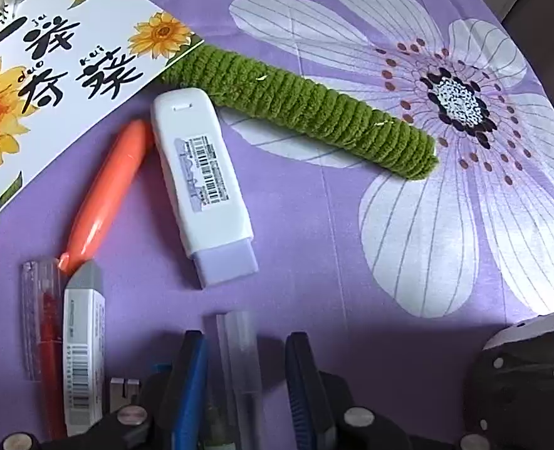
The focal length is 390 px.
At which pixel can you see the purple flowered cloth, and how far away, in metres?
[377,276], 0.144 metres

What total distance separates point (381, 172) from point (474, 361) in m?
0.091

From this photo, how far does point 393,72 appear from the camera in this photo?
19.2cm

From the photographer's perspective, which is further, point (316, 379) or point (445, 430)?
point (445, 430)

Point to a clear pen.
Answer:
[242,382]

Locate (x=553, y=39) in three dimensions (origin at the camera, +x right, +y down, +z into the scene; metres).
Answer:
(0.541, -0.367, 0.538)

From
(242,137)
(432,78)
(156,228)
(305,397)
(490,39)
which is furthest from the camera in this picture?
(490,39)

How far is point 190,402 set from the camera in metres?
0.081

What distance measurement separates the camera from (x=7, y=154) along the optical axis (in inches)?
4.38

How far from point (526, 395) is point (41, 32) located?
0.230m

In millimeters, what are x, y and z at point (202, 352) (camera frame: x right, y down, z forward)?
(-21, 37, 106)

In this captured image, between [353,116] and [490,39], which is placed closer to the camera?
[353,116]

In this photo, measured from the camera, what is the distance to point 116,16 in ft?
0.440

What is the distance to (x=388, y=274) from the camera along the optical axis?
14.6 centimetres

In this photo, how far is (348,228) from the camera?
15.0cm

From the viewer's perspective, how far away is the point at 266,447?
0.367 feet

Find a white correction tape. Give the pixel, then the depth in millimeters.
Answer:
(202, 182), 128 millimeters

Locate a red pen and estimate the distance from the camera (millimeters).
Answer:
(45, 338), 106 millimeters

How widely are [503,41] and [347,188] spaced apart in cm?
21.4

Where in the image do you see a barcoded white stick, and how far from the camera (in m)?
(84, 338), 0.103 m

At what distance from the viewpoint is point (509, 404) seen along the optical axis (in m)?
0.105

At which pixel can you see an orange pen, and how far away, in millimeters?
(111, 188), 128 millimeters

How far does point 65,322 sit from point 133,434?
0.055m
